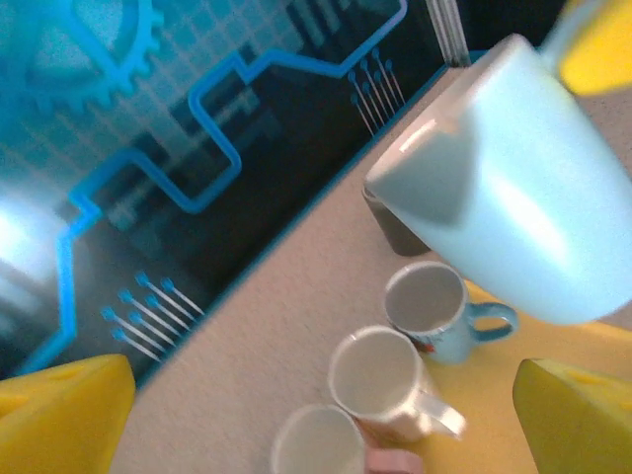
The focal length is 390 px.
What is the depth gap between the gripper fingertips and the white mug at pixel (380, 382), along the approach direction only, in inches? Around 7.3 inches forward.
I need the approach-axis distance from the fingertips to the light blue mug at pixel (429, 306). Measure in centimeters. 24.9 centimeters or so.
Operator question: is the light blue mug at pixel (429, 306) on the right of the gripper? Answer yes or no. Yes
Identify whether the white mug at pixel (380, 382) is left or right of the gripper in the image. That's right.
